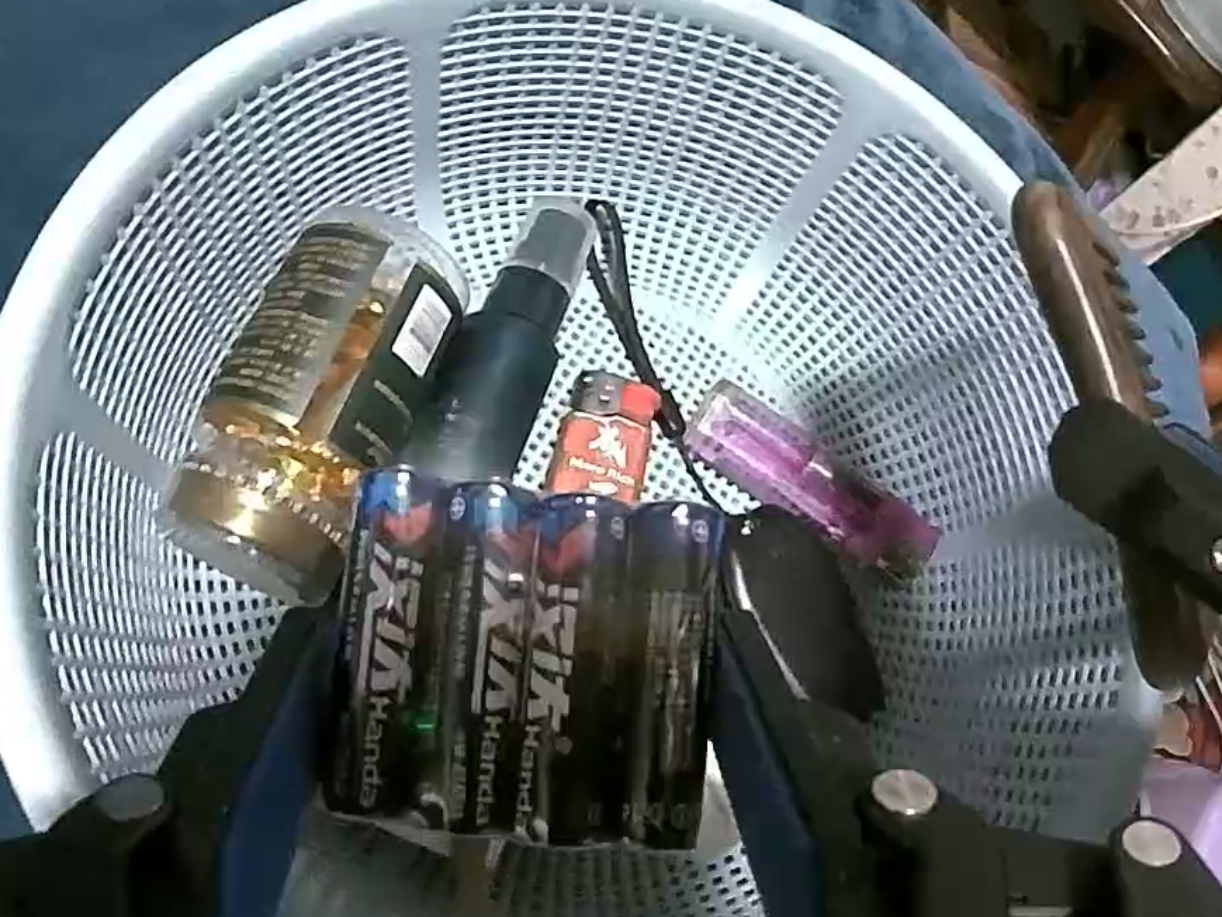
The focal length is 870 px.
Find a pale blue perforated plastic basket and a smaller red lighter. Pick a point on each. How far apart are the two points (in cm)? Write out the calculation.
Pale blue perforated plastic basket: pixel (674, 68), depth ≈ 21.9 cm
Smaller red lighter: pixel (603, 440), depth ≈ 21.4 cm
Gap in the image plane ≈ 10.2 cm
Depth gap = 21.9 − 21.4 = 0.5 cm
Total distance = √(gap in the image plane² + depth gap²) = √(10.2² + 0.5²) = 10.2 cm
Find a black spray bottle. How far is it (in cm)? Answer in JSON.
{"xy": [505, 377], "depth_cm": 20.9}
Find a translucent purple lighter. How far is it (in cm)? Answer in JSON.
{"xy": [814, 483], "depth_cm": 22.5}
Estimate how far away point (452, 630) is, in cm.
10.7
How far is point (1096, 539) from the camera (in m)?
0.181
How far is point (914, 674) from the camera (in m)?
0.215
